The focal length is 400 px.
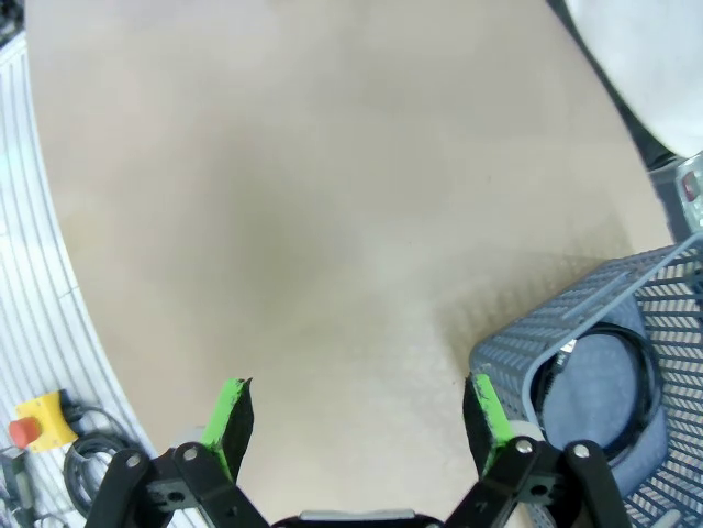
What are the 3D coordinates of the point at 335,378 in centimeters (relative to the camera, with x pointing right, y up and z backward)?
(-1.4, -9.0, -33.0)

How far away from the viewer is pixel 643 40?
288mm

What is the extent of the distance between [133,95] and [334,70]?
20.2 centimetres

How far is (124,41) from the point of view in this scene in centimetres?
32.6

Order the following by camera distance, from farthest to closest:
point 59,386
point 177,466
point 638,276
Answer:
point 59,386 → point 638,276 → point 177,466

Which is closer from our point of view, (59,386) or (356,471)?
(356,471)

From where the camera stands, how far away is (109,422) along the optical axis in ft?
1.455

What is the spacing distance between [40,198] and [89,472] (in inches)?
16.20

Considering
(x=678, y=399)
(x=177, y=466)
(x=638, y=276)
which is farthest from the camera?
(x=678, y=399)

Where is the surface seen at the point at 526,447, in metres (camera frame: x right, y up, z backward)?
(0.043, -0.043, -0.085)

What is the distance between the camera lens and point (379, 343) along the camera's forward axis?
33.3 cm

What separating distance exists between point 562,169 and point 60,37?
58.9cm

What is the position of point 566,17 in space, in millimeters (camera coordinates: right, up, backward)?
(260, 311, -360)

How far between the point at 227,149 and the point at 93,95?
0.176 metres

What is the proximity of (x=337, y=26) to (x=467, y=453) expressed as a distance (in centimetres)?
42.9

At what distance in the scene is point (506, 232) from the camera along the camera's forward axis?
344 millimetres

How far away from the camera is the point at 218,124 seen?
330 millimetres

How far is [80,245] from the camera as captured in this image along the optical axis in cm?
31.8

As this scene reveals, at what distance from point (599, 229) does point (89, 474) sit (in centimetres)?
73.8

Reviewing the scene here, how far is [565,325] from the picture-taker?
24.5 centimetres

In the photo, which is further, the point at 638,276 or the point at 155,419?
the point at 155,419

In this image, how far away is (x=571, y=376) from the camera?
0.340 meters

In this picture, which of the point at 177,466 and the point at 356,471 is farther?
the point at 356,471
